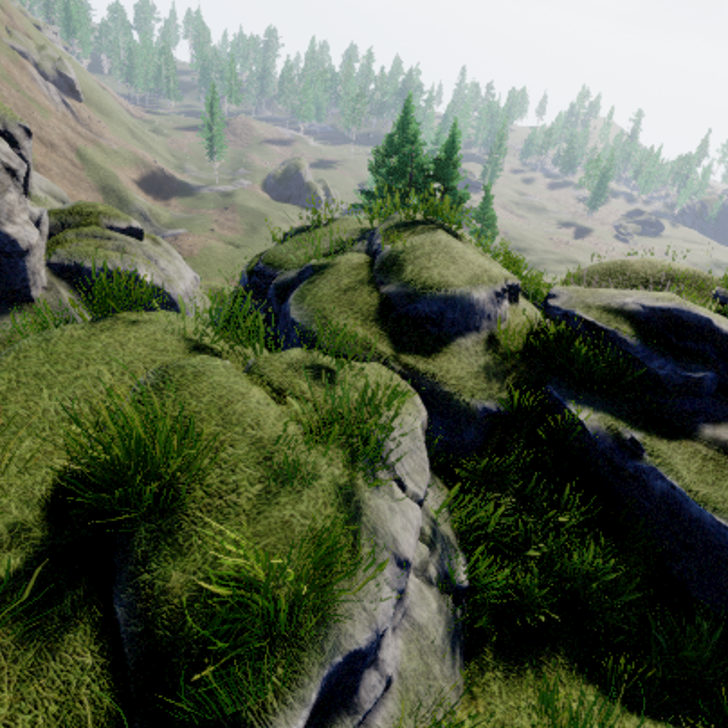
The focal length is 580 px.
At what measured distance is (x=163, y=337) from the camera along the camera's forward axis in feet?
21.8

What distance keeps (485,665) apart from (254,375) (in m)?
3.84

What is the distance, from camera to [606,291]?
355 inches

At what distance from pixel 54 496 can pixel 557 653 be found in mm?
5100

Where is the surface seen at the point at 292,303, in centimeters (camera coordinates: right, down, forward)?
(-101, -87, 886)

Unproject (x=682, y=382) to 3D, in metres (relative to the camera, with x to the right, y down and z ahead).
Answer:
(4.36, 0.26, 7.43)

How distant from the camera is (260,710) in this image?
3227 millimetres

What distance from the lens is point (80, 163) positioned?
72371mm

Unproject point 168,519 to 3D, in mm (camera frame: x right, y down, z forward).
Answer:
(-1349, 1108, 4175)

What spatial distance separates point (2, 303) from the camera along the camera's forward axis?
672 inches

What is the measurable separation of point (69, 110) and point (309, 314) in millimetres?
85135

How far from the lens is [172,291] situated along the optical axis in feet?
71.4

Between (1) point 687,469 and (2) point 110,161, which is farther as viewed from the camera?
(2) point 110,161

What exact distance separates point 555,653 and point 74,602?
476cm

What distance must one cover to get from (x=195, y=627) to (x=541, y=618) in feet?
13.5

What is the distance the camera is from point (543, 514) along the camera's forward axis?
7126 millimetres

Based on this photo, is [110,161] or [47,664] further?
[110,161]

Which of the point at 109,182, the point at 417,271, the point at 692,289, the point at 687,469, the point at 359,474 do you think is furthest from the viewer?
the point at 109,182

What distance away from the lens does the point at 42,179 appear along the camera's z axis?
6591 cm

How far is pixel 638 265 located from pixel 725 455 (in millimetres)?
11563

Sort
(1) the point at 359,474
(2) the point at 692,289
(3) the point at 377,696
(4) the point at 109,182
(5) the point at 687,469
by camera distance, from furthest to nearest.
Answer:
(4) the point at 109,182 → (2) the point at 692,289 → (5) the point at 687,469 → (1) the point at 359,474 → (3) the point at 377,696

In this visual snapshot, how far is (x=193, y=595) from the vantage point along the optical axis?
3.71m

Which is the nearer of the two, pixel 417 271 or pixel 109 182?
pixel 417 271
